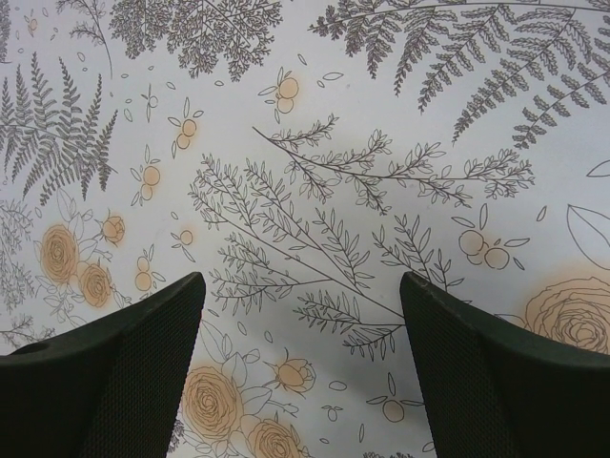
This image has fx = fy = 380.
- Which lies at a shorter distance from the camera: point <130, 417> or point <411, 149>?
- It's point <130, 417>.
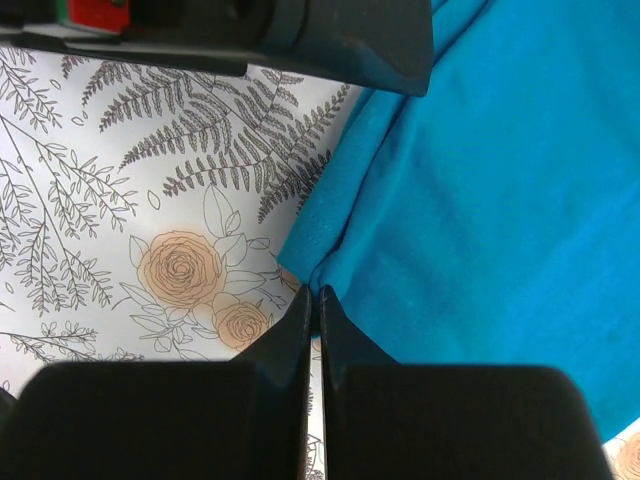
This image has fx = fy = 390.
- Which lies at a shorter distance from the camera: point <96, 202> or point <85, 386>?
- It's point <85, 386>.
